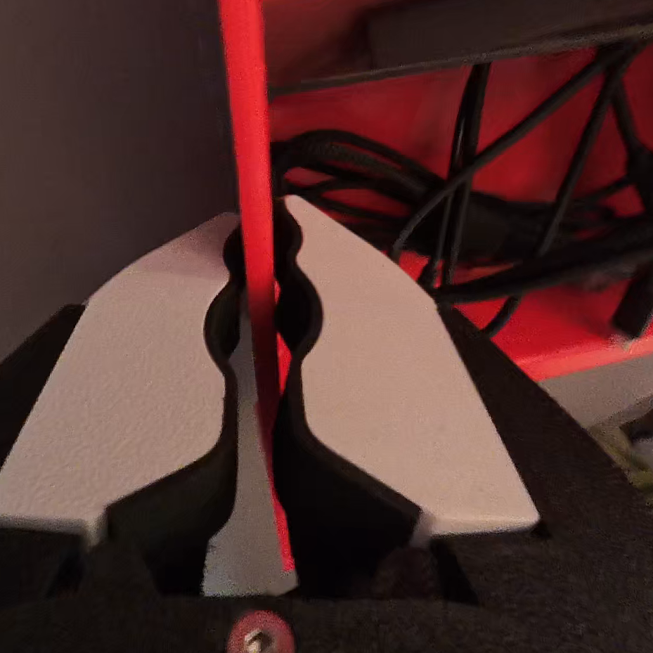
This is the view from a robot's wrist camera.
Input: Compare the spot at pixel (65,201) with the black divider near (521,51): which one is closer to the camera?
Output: black divider near (521,51)
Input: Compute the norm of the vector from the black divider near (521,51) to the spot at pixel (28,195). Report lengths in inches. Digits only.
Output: 5.9
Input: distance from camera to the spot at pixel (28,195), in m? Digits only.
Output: 0.172
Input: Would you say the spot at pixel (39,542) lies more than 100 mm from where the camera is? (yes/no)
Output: no
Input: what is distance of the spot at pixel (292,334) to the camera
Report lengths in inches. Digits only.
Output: 4.1
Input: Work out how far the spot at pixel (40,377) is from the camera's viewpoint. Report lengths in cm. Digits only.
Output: 7.8
